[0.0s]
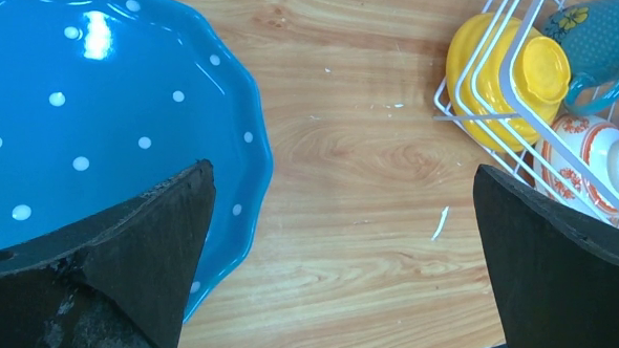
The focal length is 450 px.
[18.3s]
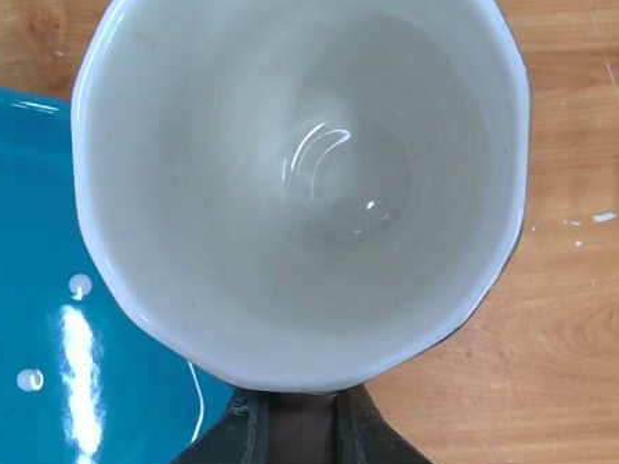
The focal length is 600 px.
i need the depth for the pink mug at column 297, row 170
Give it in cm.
15.2 centimetres.

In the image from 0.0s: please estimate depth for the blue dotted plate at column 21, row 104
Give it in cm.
It's 22.0 centimetres away.

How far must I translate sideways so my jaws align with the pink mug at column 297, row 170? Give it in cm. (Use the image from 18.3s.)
Probably 0.3 centimetres to the left.

